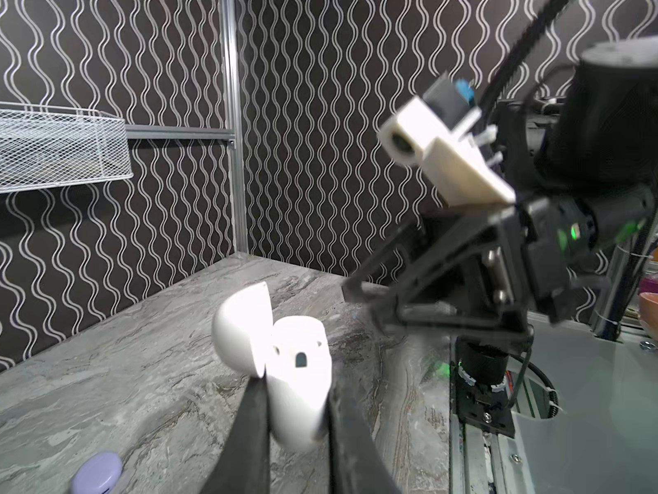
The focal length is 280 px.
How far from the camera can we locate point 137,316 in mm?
617

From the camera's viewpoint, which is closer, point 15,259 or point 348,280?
point 348,280

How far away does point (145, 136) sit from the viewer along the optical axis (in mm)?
638

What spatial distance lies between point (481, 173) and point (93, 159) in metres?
0.594

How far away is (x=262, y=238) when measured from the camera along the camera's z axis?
102.1 centimetres

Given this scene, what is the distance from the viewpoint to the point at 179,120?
73.5 cm

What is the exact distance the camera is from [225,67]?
0.843 meters

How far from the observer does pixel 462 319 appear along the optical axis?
168mm

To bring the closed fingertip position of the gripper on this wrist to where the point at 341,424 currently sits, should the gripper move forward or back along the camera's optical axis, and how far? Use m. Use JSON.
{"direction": "back", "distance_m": 0.023}

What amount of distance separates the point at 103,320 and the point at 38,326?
0.413 ft

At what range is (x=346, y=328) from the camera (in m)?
0.631

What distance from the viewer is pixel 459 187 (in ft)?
0.602

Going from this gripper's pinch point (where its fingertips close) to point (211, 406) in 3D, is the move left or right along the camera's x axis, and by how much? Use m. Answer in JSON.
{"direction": "left", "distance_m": 0.175}

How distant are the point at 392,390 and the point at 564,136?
0.422 m

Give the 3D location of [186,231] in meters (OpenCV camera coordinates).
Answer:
(-0.449, -0.047, 0.826)

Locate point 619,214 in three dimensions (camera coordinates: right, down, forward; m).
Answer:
(0.186, -0.020, 0.197)

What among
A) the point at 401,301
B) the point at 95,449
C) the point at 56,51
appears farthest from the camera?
the point at 56,51

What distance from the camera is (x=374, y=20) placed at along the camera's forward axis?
66.1cm

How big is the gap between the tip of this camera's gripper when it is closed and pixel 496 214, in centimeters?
13.3

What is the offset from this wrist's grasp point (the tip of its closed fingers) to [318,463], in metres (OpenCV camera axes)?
(-0.006, 0.215, 0.276)

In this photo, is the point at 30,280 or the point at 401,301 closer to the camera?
the point at 401,301

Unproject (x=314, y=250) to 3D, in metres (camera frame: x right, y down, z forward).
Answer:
(-0.055, 0.008, 0.940)

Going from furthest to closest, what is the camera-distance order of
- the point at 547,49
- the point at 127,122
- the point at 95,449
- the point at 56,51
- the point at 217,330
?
the point at 127,122
the point at 547,49
the point at 56,51
the point at 95,449
the point at 217,330

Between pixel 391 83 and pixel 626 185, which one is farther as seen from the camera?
pixel 391 83

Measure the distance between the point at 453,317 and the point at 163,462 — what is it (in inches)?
16.04

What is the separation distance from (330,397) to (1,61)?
74.0 cm

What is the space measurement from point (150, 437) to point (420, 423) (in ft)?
1.276
